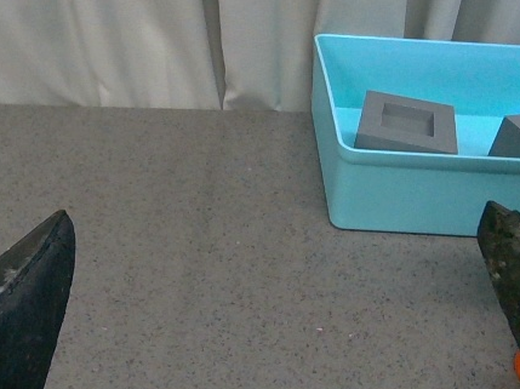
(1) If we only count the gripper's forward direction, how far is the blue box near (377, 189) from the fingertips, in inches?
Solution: 10.5 in
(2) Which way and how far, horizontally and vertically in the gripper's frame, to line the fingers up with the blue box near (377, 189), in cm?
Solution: 12.5 cm to the right, then 19.0 cm down
